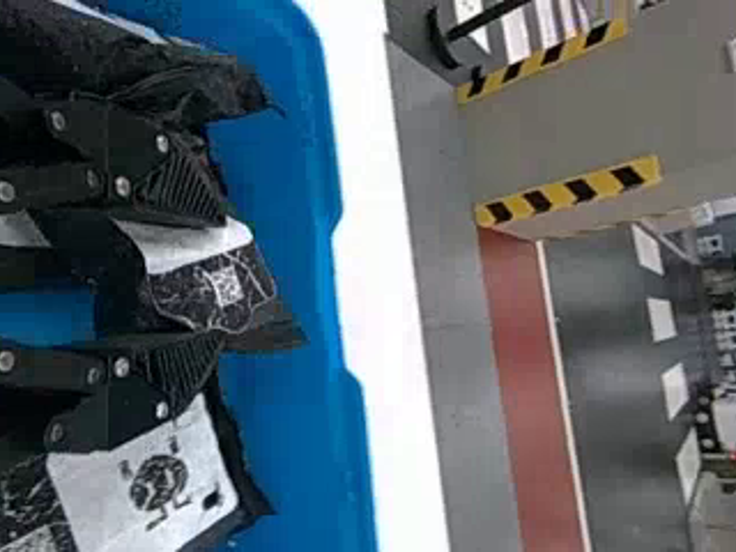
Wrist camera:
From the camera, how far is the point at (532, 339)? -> 286.9cm
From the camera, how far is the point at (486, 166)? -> 234.5cm
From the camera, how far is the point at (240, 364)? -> 27.0cm
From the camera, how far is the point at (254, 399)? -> 26.3cm
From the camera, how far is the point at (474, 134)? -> 240.0cm
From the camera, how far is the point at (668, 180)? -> 193.4cm
